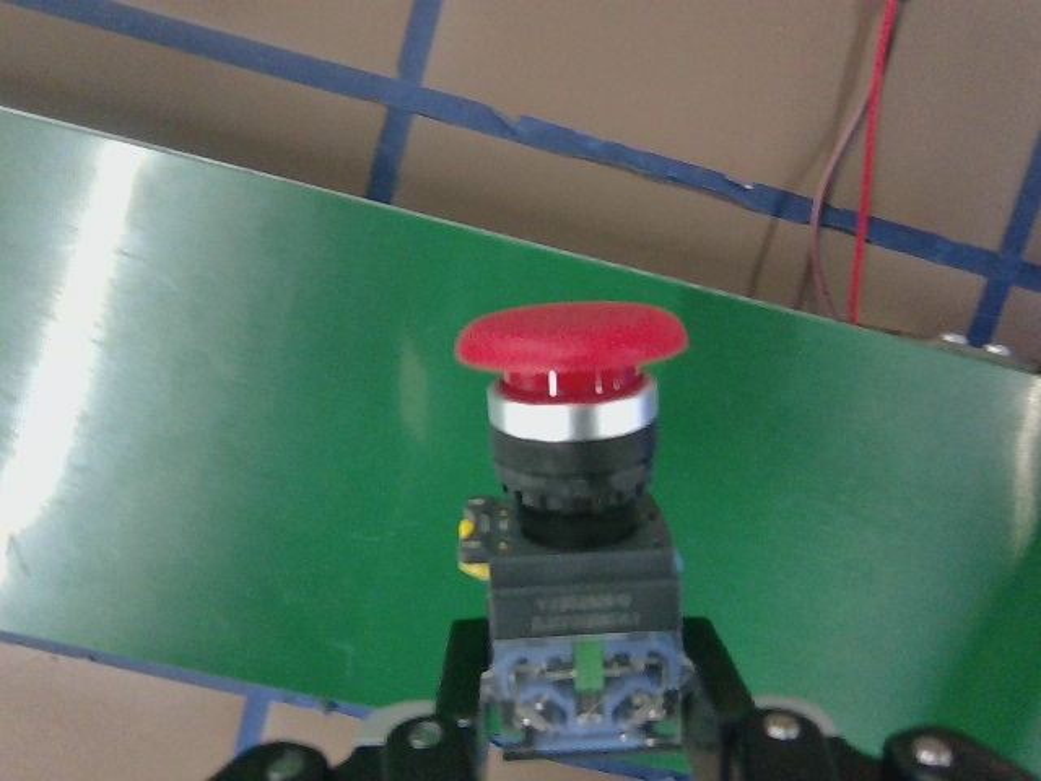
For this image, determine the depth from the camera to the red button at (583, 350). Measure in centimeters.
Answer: The distance between the lens and the red button at (583, 350) is 12.5 cm.
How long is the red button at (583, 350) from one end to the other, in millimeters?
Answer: The longest measurement of the red button at (583, 350) is around 39 mm.
